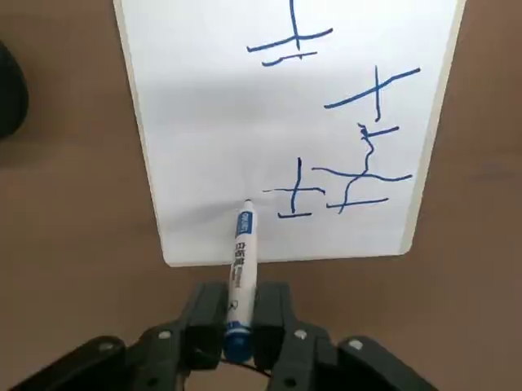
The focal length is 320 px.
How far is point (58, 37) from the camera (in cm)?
19.9
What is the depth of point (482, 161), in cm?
25.2
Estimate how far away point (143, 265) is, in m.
0.281
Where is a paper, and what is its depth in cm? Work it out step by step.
Position in the image: (244, 98)
Endpoints: (139, 133), (435, 133)
Size in pixels = 435 − 139 = 296 px
Physical size ≈ 22.1 cm
Distance = focal length × physical size / size in pixels = 320 × 22.1 / 296 = 23.9 cm
